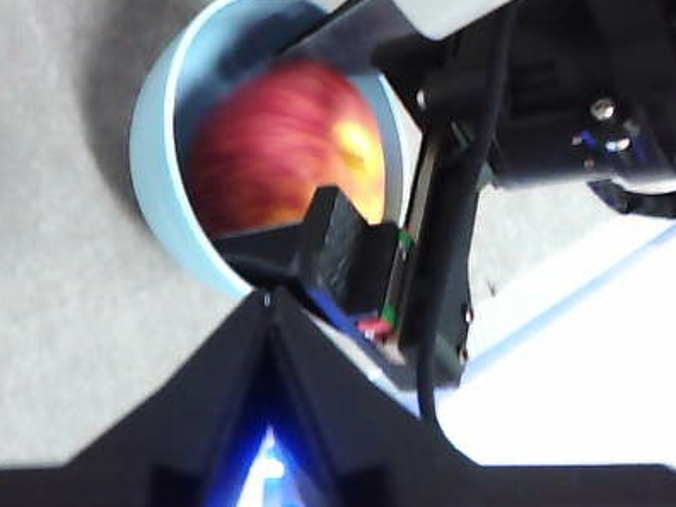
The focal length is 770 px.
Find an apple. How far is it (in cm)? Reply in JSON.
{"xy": [294, 132], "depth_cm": 26.3}
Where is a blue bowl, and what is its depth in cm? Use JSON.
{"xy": [229, 41], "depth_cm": 28.4}
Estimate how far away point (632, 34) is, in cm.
19.2
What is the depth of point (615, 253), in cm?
47.2
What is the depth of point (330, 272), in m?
0.209
